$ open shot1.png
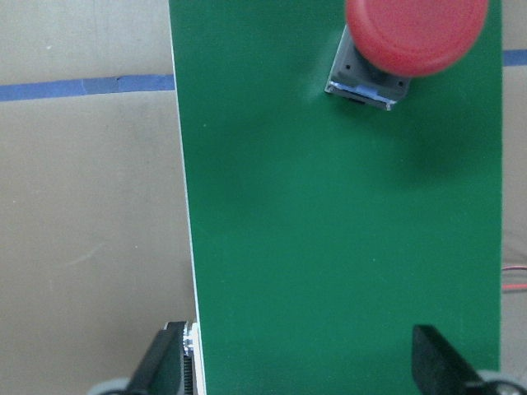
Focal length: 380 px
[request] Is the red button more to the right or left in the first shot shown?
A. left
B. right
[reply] B
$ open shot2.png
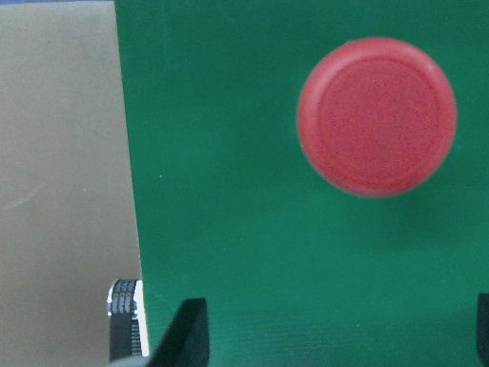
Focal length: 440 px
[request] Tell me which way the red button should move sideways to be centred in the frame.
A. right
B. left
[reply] B
